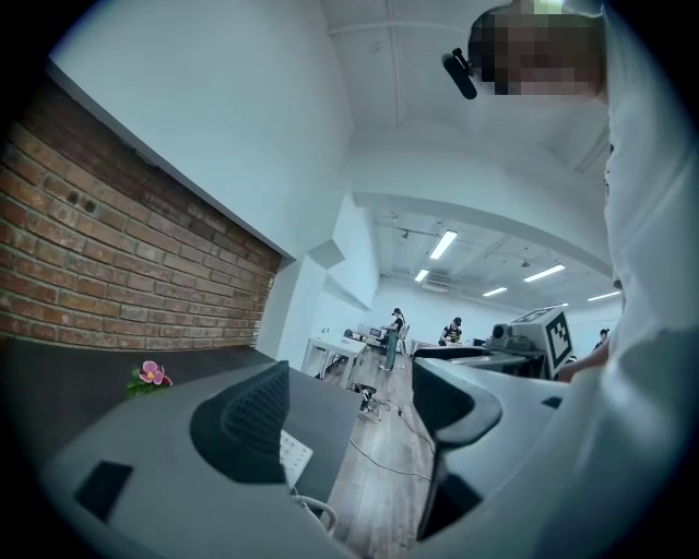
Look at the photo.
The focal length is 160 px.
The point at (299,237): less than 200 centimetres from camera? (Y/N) Y
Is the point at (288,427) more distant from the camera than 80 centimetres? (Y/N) N
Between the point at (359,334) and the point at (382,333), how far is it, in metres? The distance is about 0.562 metres.
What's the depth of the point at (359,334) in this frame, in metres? About 3.950 metres.
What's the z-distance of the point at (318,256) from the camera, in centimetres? Maybe 121.8 centimetres.
